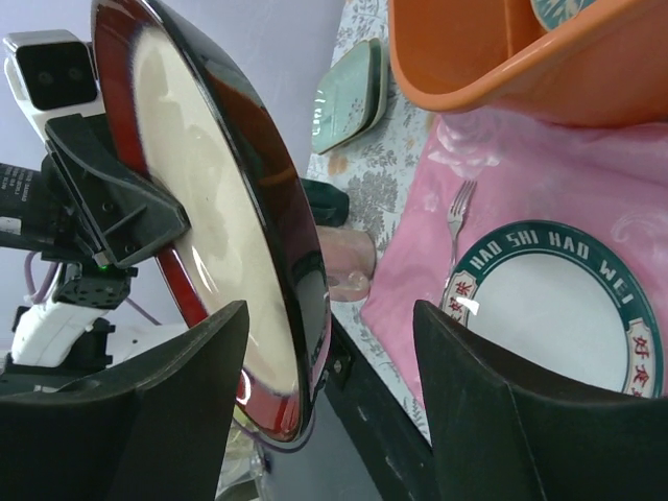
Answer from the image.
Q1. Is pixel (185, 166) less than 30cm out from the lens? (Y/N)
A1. Y

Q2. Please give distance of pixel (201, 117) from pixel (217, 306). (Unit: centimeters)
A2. About 12.3cm apart.

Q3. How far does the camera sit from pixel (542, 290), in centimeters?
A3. Its depth is about 33.5cm.

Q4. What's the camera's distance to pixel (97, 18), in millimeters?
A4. Close to 169mm.

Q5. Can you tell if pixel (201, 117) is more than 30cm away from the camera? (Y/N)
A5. N

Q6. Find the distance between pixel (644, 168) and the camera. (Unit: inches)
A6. I'd say 9.7in.

